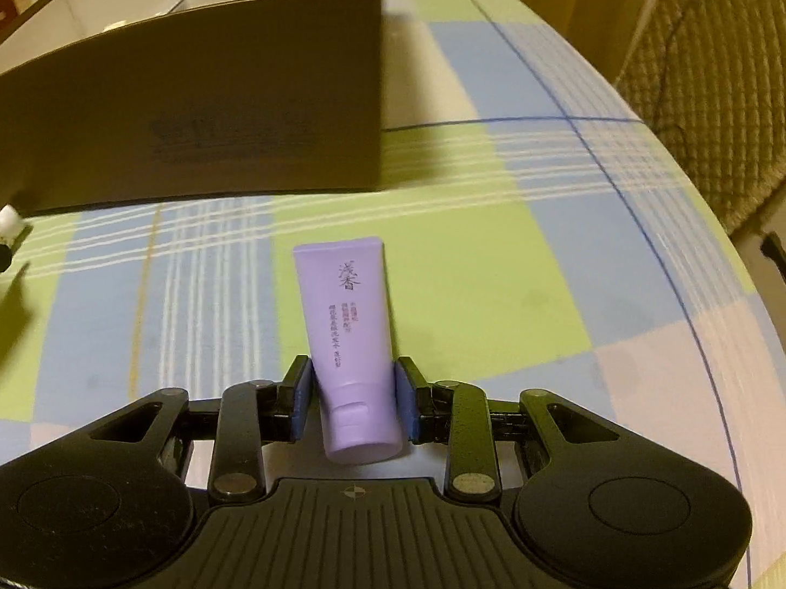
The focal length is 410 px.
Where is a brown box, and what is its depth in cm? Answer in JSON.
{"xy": [260, 93], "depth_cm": 17.2}
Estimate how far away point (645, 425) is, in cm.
14.7
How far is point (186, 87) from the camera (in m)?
0.17
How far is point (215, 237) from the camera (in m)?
0.22
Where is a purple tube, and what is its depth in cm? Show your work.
Position in the image: (341, 277)
Endpoints: (311, 356), (390, 348)
Apparent span = sqrt((390 - 311)**2 + (356 - 348)**2) = 79 px
Physical span ~ 2.8 cm
Depth = focal length * physical span / apparent span = 410 * 2.8 / 79 = 14.5 cm
